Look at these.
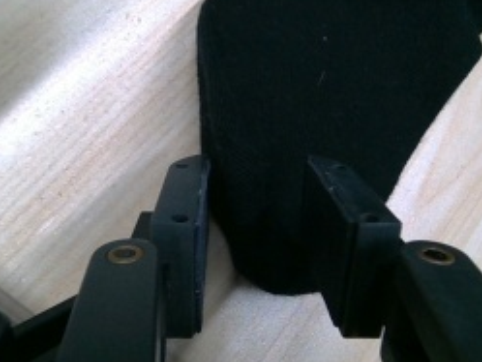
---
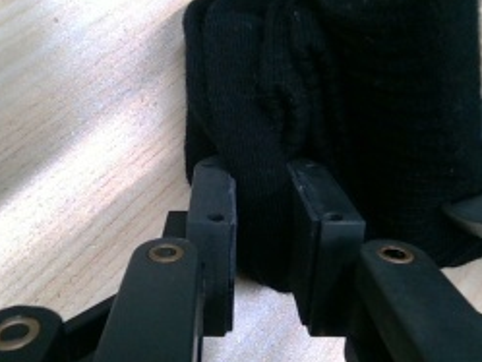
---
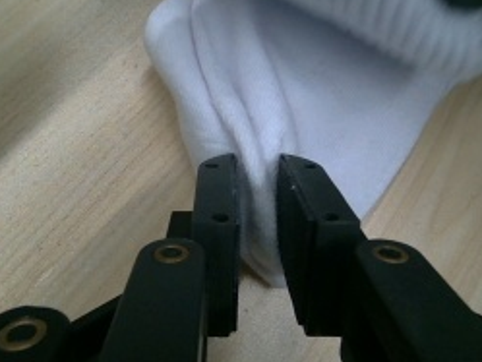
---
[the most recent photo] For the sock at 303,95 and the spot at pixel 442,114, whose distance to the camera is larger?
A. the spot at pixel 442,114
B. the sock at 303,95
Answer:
A. the spot at pixel 442,114
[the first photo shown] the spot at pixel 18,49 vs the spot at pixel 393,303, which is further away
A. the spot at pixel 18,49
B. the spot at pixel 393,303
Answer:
A. the spot at pixel 18,49
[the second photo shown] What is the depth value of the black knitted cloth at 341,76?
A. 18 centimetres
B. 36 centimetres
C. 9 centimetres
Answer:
C. 9 centimetres
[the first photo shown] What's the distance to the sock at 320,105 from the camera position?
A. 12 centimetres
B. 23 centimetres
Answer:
A. 12 centimetres
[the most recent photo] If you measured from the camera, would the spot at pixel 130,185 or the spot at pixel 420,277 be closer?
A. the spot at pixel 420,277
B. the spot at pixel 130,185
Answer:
A. the spot at pixel 420,277
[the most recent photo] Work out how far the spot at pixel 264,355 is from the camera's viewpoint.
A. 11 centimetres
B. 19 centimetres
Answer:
A. 11 centimetres
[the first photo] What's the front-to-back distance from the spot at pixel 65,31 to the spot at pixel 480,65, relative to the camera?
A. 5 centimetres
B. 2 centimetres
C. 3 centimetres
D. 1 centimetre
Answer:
A. 5 centimetres
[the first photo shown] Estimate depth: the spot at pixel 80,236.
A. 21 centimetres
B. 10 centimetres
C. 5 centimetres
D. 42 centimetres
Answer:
B. 10 centimetres
